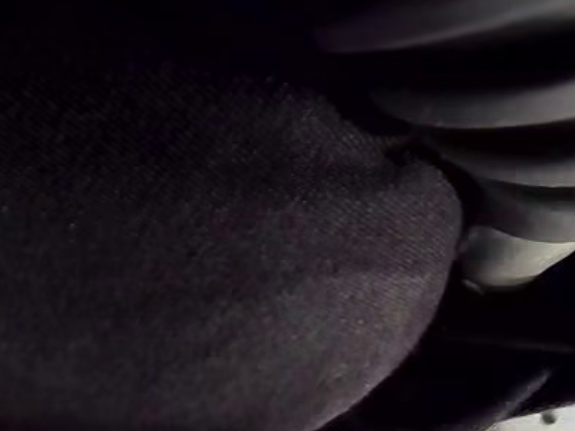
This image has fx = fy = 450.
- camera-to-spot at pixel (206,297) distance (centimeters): 7.2
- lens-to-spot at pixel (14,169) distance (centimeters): 6.0
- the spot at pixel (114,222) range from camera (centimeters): 6.5
